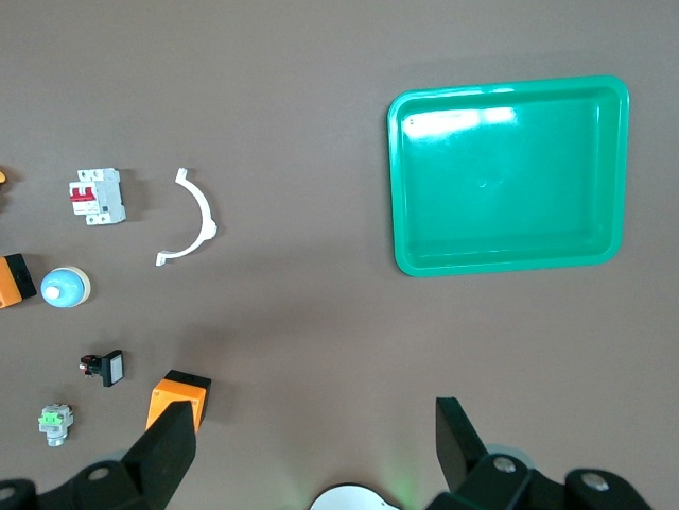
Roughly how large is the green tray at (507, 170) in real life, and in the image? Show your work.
True size ≈ 33.0 cm
Edges: (392, 184), (625, 168)
Apparent size = √((625 - 392)² + (184 - 168)²) = 234 px
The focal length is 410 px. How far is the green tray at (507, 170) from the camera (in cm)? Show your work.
Distance = focal length · true size / apparent size = 410 · 33.0 / 234 = 57.8 cm
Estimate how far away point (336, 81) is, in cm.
58.3
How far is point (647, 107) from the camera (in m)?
0.583
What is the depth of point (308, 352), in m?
0.663
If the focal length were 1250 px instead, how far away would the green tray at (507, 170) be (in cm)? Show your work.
Distance = focal length · true size / apparent size = 1250 · 33.0 / 234 = 176.3 cm
